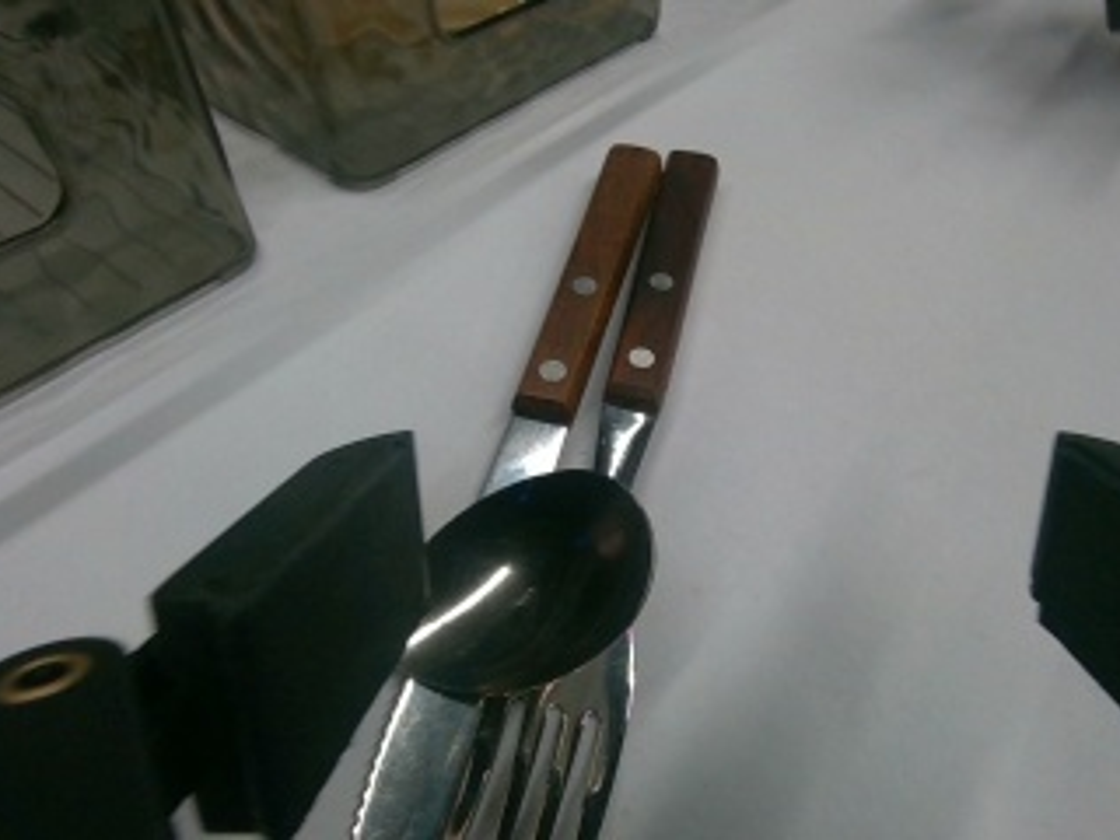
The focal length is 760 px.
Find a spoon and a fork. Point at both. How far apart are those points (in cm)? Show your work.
Spoon: at (540, 558), depth ≈ 12.9 cm
Fork: at (551, 736), depth ≈ 12.3 cm
Gap across the image ≈ 2.8 cm
Depth gap = 12.9 - 12.3 = 0.6 cm
Total distance = √(gap across the image² + depth gap²) = √(2.8² + 0.6²) = 2.9 cm
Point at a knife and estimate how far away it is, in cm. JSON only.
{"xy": [421, 757], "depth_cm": 11.9}
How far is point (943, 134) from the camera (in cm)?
27.1
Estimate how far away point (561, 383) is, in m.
0.16
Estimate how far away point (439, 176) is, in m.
0.22
